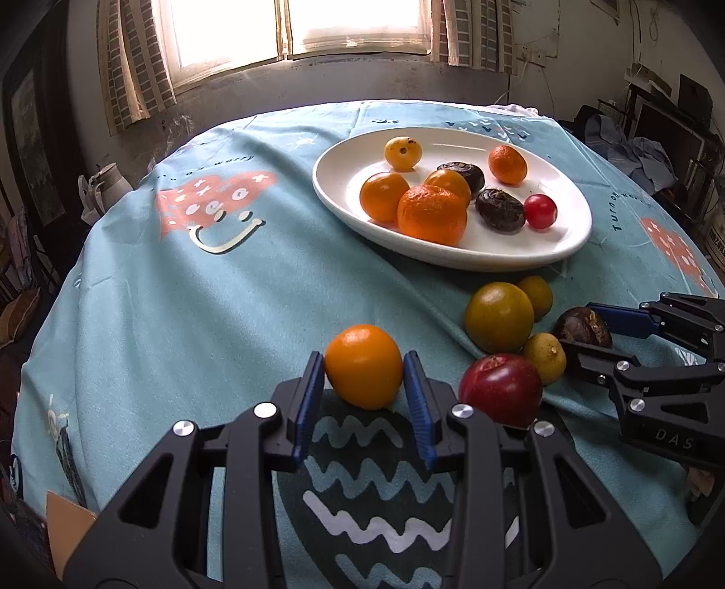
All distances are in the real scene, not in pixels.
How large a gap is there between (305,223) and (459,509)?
208mm

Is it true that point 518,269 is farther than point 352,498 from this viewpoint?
Yes

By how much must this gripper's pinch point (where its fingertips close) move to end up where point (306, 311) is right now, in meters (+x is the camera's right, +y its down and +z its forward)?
(-0.033, -0.020, 0.033)

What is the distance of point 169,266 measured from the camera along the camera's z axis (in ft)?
0.614

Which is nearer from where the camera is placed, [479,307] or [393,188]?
[479,307]

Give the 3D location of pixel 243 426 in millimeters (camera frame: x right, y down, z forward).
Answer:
(-34, 40, 67)

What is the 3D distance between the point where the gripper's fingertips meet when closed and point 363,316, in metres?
0.035

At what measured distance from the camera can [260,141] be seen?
322 millimetres

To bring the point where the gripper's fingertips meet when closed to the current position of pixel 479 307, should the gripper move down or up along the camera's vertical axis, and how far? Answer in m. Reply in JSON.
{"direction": "up", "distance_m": 0.025}

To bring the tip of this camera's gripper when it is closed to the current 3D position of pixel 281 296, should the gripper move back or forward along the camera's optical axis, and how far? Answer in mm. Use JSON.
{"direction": "forward", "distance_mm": 41}

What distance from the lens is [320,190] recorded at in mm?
193

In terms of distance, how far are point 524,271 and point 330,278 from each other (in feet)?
0.441

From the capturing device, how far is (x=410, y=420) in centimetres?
11.9

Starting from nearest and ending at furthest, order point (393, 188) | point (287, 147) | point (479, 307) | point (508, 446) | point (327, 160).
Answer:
point (508, 446) < point (479, 307) < point (393, 188) < point (327, 160) < point (287, 147)

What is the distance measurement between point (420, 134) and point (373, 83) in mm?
818

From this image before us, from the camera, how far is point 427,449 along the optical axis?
0.070 meters

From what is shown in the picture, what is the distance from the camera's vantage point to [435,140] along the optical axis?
303 mm

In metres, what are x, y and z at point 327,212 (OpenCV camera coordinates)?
(-0.028, -0.061, 0.218)

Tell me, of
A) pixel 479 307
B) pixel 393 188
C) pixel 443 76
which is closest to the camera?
pixel 479 307

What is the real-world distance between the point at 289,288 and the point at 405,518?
5.79 inches

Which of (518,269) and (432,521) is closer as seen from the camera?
(432,521)

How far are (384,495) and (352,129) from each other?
0.434 meters

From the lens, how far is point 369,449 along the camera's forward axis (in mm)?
109

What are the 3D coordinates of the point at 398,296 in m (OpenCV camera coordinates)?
(0.022, 0.005, 0.167)

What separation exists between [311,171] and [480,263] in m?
0.197

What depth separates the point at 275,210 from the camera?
230mm

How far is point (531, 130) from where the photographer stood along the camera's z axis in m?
0.378
